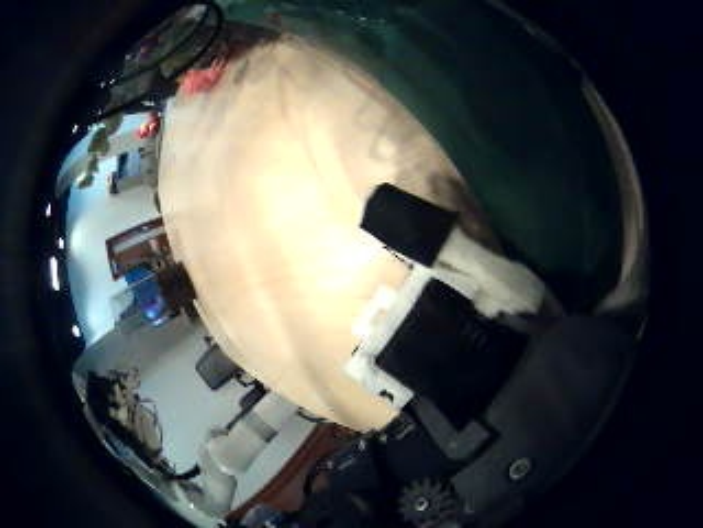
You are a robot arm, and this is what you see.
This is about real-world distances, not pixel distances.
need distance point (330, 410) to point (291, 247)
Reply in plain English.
Looks like 9.0 in.
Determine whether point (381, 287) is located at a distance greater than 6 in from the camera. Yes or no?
No
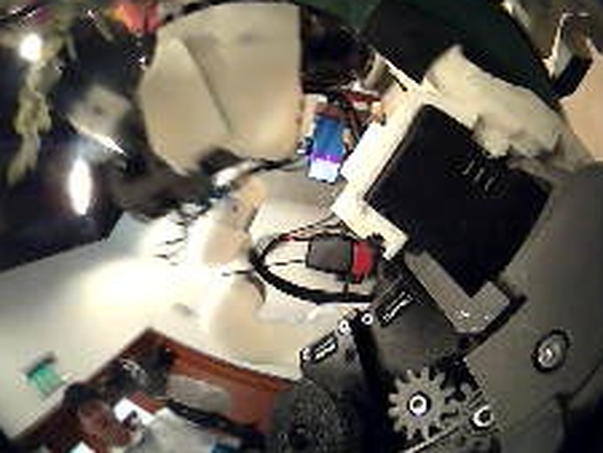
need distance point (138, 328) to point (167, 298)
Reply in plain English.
Looks like 13.7 in.
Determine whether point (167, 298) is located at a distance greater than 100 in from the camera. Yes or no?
No
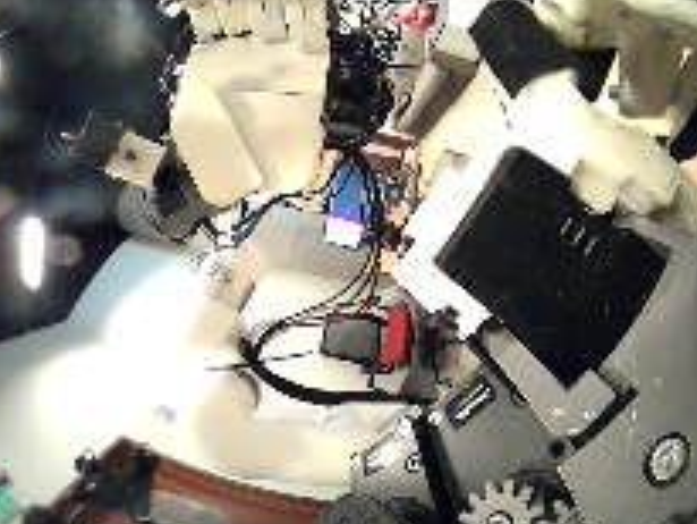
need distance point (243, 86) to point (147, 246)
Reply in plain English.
Looks like 114.2 in.
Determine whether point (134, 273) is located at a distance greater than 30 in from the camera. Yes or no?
Yes
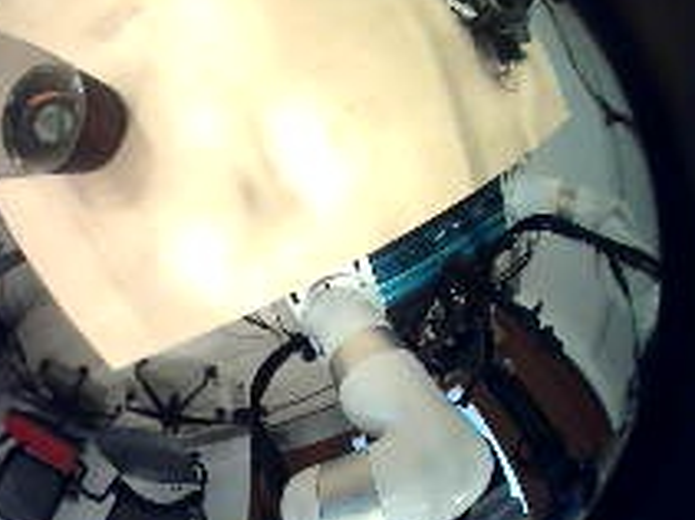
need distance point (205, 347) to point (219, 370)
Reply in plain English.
Looks like 7.1 in.
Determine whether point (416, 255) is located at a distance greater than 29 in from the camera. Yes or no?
No
